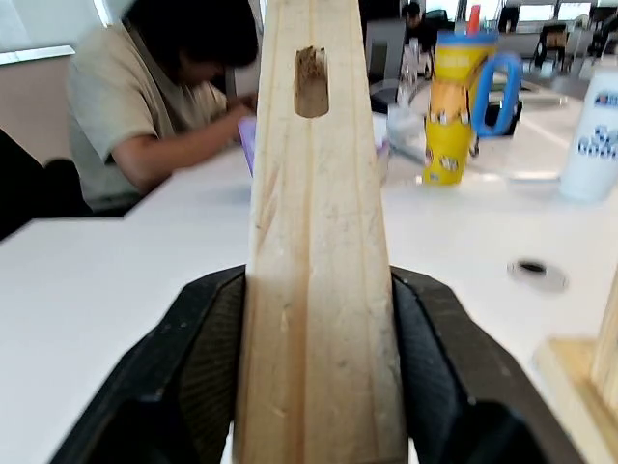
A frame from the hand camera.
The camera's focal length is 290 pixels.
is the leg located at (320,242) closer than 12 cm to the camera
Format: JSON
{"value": true}

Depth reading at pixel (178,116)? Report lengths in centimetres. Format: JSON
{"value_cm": 80.5}

